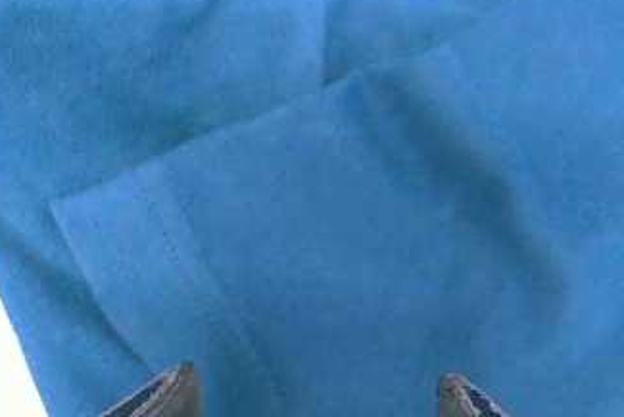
Left or right: which way must the jaws travel to line up with the blue cloth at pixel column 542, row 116? Right.
how far in front of the tool tip is the blue cloth, along the approach 7.6 cm.
